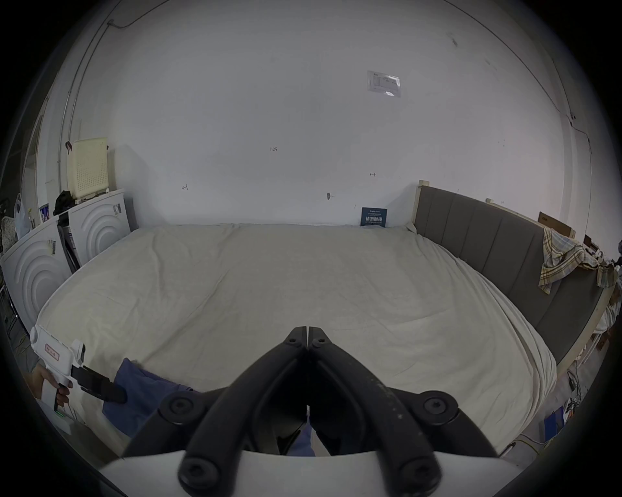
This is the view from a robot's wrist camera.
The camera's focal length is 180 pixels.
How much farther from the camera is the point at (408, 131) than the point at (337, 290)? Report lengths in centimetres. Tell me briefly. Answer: Around 39.9 centimeters, I think.
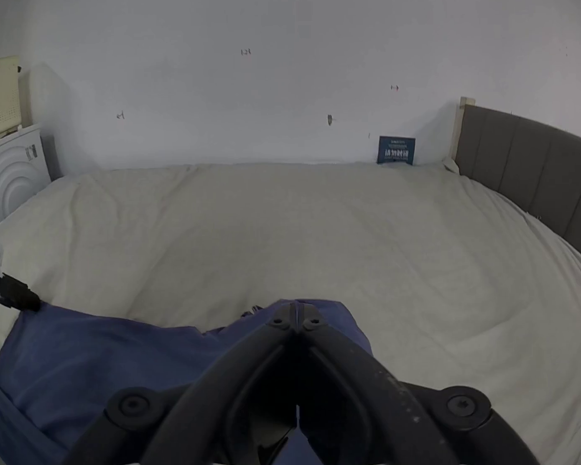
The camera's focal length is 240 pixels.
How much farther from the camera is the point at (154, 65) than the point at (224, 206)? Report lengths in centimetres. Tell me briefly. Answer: Around 13.5 centimeters, I think.
